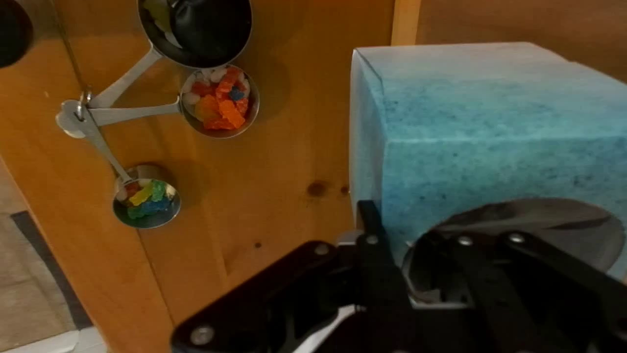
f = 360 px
Give the pixel coordinates of the tissue box.
(470, 162)
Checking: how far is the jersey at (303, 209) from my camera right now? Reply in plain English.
I'd need a view that shows the jersey, and this one doesn't.
